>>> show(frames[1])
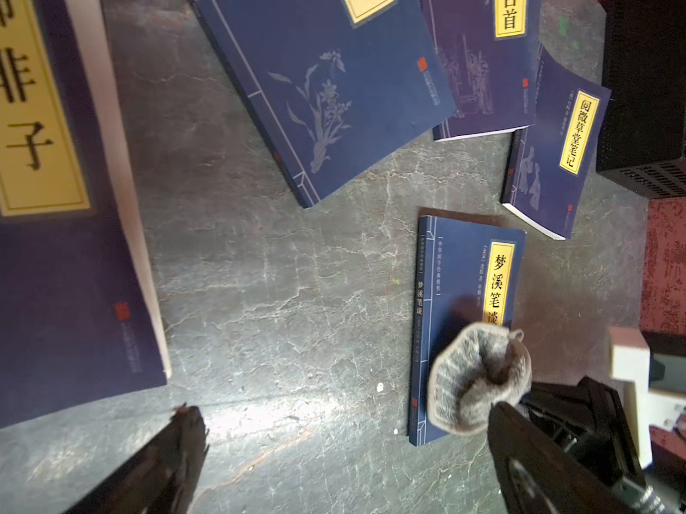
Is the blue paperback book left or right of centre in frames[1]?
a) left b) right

b)

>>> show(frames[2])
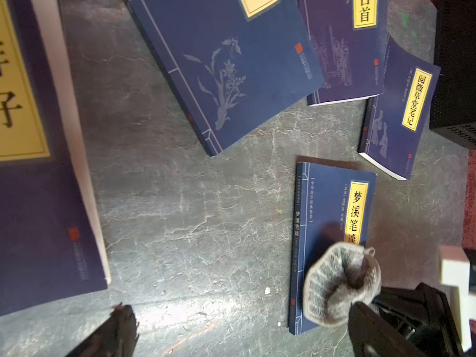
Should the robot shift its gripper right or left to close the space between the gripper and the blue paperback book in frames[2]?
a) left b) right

b)

